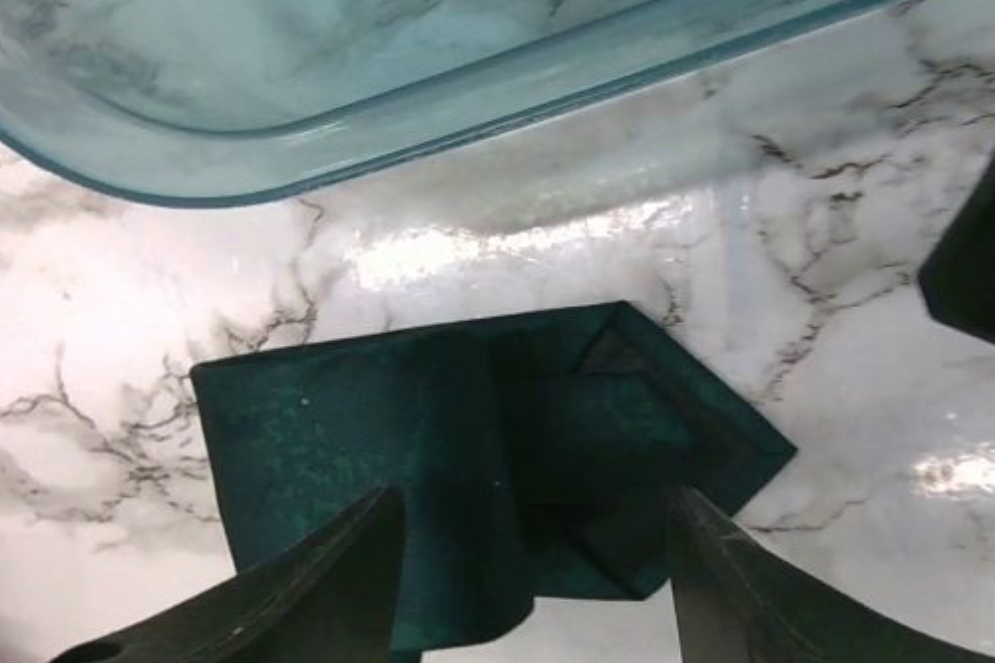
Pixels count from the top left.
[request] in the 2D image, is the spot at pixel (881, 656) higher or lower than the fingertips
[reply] The spot at pixel (881, 656) is lower in the 2D image.
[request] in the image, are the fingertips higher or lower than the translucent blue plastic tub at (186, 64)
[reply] In the image, the fingertips appear lower than the translucent blue plastic tub at (186, 64).
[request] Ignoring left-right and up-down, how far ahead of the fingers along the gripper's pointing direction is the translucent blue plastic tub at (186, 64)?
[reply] About 5.2 inches.
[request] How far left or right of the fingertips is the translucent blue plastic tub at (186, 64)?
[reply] Roughly 3.9 inches to the left.
